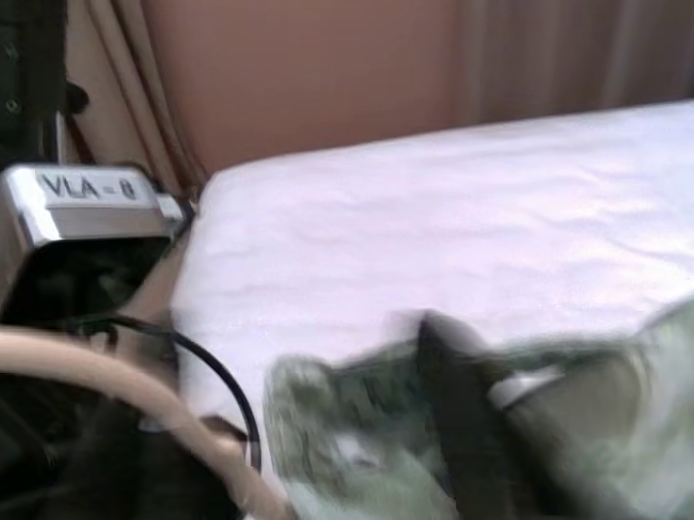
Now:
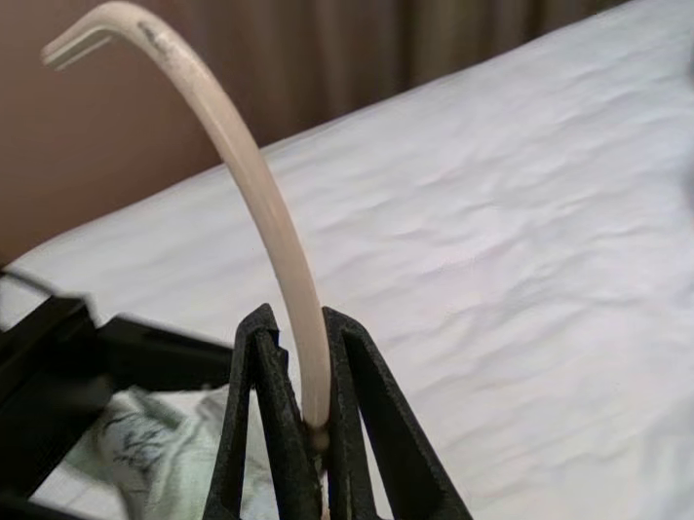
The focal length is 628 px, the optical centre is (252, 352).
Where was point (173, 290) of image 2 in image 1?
[372, 239]
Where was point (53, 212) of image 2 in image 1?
[270, 141]
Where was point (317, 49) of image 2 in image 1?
[603, 35]
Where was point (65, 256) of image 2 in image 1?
[274, 176]
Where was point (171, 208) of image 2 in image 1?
[395, 157]
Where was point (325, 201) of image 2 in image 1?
[569, 191]
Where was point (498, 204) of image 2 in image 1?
out of view
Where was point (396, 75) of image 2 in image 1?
[686, 85]
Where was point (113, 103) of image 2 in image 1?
[364, 45]
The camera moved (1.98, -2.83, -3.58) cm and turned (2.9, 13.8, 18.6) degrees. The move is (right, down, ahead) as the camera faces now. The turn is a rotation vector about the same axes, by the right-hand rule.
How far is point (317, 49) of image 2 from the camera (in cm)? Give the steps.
Match in image 1: (603, 35)
Lens distortion: too large to triangulate
Depth ≈ 154.9 cm
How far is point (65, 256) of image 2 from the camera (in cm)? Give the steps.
Match in image 1: (274, 176)
Lens distortion: small
Without the rotation = (274, 176) rotated by (-2.9, -13.8, -18.6) degrees = (70, 231)
Disparity in y = 231 - 256 = -25 px
Pixels from centre = 231 - 352 = -121 px
Depth = (focal length · move down - pixels from centre · move ahead) / disparity = (628 · (-2.83) - (-121) · (-3.58)) / (-25) = (-1777.24 - 433.18) / (-25) = -2210.42 / (-25) = 88.4 cm
